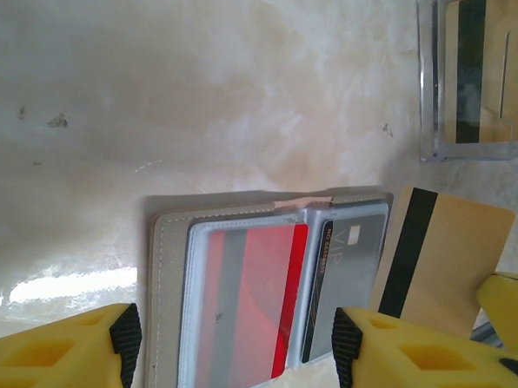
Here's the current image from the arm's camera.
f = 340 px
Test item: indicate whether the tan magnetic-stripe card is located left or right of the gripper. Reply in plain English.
Right.
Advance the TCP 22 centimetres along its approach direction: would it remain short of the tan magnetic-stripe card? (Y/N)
N
